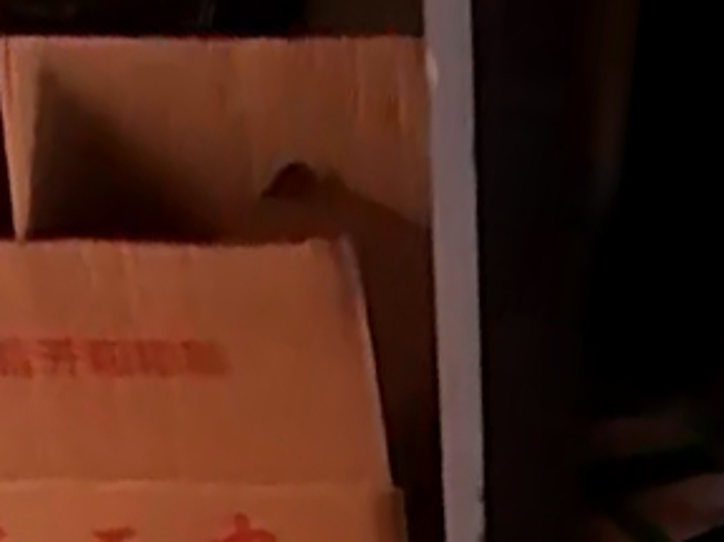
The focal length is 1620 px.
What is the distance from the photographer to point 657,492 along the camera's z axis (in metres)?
0.890

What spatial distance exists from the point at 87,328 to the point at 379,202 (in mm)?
289

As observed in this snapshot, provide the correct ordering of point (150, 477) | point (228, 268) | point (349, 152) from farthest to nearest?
1. point (349, 152)
2. point (150, 477)
3. point (228, 268)

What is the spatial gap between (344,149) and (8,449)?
0.290 metres

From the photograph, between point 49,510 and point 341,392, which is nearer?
point 341,392

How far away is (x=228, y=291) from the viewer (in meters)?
0.663

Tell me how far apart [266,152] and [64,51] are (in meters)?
0.128

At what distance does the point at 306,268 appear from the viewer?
0.647m

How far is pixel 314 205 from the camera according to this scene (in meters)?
0.941

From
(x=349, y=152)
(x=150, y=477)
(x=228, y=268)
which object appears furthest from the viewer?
(x=349, y=152)

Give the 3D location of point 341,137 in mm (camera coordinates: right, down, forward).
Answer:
(-11, -76, 935)

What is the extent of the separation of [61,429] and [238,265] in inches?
5.33

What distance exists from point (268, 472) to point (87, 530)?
9.9cm

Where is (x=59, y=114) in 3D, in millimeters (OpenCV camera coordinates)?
(-180, -93, 990)

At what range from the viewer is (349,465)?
69.7 cm

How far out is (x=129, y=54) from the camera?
3.091 feet

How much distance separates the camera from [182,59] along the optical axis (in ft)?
3.053

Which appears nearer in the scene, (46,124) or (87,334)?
(87,334)

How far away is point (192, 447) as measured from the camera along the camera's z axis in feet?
2.347

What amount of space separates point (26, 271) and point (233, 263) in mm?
93

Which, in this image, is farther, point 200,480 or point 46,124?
point 46,124

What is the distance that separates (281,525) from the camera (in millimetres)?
724

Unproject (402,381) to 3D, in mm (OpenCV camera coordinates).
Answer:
(19, 52, 761)
